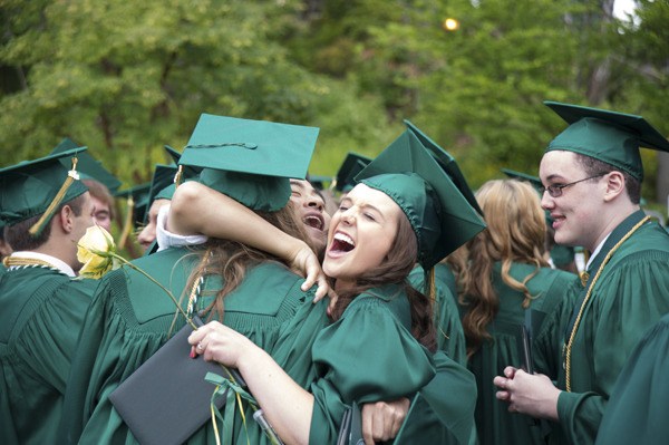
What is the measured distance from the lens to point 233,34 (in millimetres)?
9578

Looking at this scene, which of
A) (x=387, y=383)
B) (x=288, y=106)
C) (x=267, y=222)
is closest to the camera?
(x=387, y=383)

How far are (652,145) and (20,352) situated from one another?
3.05 meters

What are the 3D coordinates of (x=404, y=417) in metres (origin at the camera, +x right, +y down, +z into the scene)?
(0.23, 0.63, 2.47)

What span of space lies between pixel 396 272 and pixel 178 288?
78cm

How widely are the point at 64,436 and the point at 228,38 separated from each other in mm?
7438

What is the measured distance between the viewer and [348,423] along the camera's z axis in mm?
2416

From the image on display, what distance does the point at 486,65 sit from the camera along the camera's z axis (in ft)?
40.5

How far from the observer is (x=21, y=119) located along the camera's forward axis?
8.51 meters

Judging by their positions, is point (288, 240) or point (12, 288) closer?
point (288, 240)

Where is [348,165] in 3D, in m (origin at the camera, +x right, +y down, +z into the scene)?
(0.10, -0.43, 5.73)

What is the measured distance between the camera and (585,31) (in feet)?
38.3

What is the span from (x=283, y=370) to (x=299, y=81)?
354 inches

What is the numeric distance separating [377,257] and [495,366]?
2.28m

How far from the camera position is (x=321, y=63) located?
24219mm

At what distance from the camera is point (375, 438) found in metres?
2.44

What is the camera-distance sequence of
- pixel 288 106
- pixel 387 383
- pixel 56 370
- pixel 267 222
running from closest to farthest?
pixel 387 383 < pixel 267 222 < pixel 56 370 < pixel 288 106

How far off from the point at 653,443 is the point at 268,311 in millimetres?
1279

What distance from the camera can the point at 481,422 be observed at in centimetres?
487

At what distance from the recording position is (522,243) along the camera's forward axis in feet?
15.5

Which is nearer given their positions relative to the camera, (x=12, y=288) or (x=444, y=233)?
(x=444, y=233)

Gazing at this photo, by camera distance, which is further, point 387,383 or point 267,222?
point 267,222

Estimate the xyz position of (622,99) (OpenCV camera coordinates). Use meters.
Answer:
(4.91, -2.09, 12.98)
